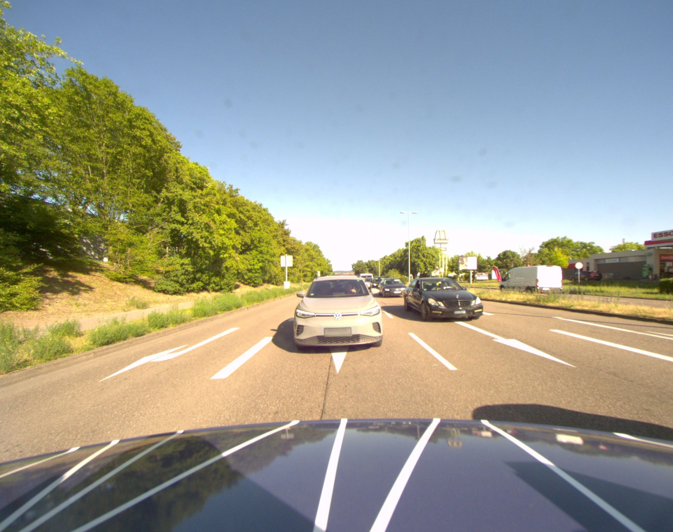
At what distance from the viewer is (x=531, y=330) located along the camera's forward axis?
7780mm

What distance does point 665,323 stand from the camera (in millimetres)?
7337

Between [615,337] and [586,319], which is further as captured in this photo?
[586,319]

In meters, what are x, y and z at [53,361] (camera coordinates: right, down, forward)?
(-5.51, 1.87, 5.41)

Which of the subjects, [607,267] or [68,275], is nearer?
[68,275]

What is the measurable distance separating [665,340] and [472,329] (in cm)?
416

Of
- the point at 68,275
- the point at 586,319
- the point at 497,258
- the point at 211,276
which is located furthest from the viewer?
the point at 497,258

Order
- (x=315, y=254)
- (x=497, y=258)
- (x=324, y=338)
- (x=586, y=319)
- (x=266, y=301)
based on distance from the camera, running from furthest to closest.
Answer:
(x=315, y=254) → (x=497, y=258) → (x=266, y=301) → (x=586, y=319) → (x=324, y=338)

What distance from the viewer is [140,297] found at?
15.1 metres

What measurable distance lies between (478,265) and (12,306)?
244 ft

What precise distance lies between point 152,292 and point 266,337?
12.3 meters

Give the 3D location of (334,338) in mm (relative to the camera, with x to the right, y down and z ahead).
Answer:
(-39, 1422, 5256)

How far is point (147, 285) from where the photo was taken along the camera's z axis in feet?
56.4

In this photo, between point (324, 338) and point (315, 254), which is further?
point (315, 254)

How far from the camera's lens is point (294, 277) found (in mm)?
57701

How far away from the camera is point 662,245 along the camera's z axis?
3458 cm

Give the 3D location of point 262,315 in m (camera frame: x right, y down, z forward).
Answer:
(-3.61, 2.43, 13.45)

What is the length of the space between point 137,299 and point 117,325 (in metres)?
8.12

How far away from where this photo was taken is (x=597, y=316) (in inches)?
363

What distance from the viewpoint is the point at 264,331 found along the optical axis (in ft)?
29.3

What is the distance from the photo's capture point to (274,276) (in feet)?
136

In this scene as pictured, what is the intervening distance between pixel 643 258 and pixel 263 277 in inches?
2059

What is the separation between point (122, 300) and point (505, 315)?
57.4 feet
